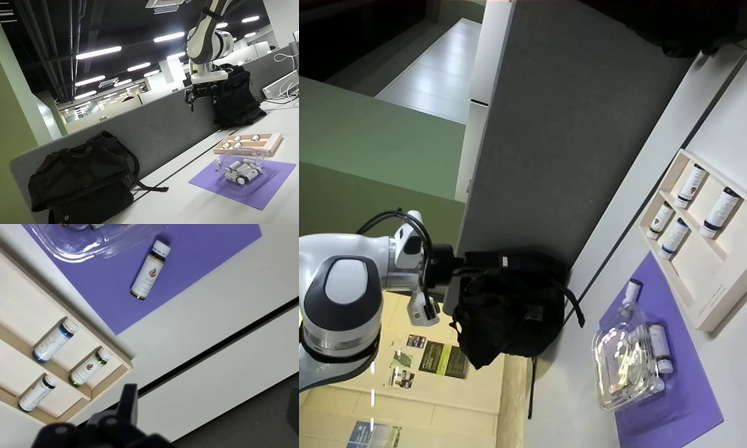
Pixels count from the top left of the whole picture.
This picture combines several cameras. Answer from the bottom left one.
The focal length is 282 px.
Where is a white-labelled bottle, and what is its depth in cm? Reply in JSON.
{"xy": [35, 393], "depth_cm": 43.1}
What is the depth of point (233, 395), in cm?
57.7
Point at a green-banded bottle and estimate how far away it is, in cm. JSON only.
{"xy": [90, 367], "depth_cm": 42.7}
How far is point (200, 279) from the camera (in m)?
0.416
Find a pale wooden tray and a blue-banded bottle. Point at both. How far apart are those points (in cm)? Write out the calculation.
Pale wooden tray: at (12, 335), depth ≈ 39.1 cm
Blue-banded bottle: at (54, 341), depth ≈ 39.0 cm
Difference in the image plane ≈ 5.8 cm
Depth difference = 39.1 − 39.0 = 0.1 cm
Straight-line distance = √(difference in the image plane² + depth difference²) = √(5.8² + 0.1²) = 5.8 cm
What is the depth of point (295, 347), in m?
0.544
